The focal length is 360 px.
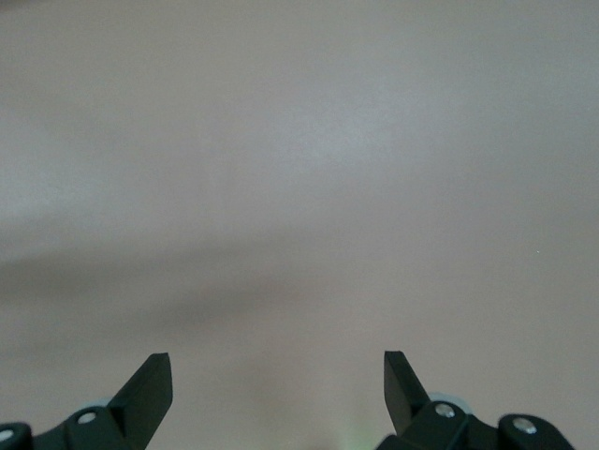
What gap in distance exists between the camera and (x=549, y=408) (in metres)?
0.695

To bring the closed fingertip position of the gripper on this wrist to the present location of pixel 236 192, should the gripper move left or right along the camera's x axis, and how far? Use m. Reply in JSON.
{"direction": "left", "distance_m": 0.105}

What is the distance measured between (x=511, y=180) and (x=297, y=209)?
0.382 metres

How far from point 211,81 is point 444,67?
1.296 feet

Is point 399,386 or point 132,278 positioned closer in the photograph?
point 399,386

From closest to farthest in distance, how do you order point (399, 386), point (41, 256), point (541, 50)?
point (399, 386), point (541, 50), point (41, 256)

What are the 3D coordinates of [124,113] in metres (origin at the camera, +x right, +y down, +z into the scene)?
(-0.306, -0.194, 0.622)

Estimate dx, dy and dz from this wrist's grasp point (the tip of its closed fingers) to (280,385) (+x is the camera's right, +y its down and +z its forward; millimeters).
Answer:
(-30, 244, 526)

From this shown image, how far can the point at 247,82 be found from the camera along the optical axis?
24.20 inches

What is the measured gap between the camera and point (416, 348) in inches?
26.73

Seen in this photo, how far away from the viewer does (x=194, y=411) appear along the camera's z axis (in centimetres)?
69.7

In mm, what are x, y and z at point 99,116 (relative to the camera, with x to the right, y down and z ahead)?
(-351, -190, 623)

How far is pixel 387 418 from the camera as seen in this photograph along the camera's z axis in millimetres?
699

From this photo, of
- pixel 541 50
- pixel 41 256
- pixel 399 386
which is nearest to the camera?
pixel 399 386

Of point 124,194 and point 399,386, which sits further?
point 124,194

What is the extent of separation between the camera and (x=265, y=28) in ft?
1.977

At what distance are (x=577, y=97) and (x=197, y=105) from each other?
65.3 centimetres

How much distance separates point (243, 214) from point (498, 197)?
454mm

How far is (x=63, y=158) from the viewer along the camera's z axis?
24.92 inches

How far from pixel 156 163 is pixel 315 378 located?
0.491 meters

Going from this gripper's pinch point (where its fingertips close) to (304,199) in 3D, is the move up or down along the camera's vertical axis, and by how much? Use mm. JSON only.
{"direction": "up", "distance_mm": 108}

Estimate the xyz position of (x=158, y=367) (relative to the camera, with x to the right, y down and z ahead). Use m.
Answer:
(-0.055, 0.054, 0.138)

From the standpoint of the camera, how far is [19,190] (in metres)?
0.640

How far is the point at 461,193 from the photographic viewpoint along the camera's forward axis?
0.639m

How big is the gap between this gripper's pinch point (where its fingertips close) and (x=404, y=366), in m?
0.058

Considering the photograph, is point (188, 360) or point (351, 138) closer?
point (351, 138)

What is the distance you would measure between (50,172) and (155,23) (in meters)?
0.319
